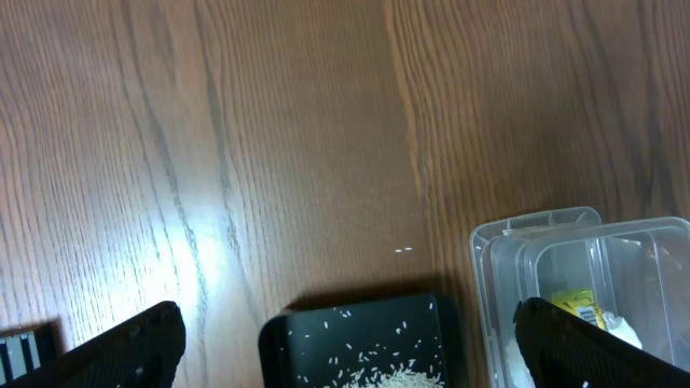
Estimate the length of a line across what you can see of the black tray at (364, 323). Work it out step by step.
Actual size ≈ 20.7 cm
Edge pixels: (259, 340), (460, 340)
Size in pixels = 460 - 259 = 201 px
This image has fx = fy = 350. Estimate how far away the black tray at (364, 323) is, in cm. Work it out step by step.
Distance = focal length × actual size / size in pixels = 350 × 20.7 / 201 = 36.0 cm
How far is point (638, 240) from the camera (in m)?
0.365
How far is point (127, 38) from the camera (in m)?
0.355
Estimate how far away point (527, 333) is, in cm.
9.0
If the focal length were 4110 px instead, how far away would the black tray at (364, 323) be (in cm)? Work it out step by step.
Distance = focal length × actual size / size in pixels = 4110 × 20.7 / 201 = 423.3 cm
